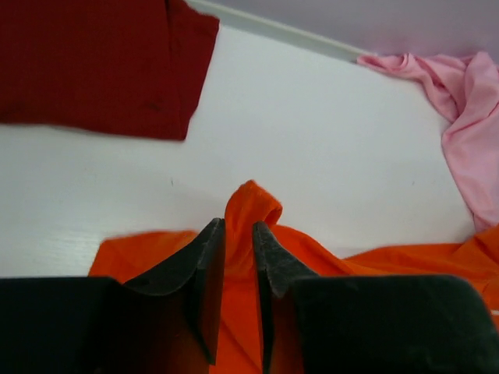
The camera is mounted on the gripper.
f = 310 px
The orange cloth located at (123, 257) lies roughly 217 millimeters from the fingertips.
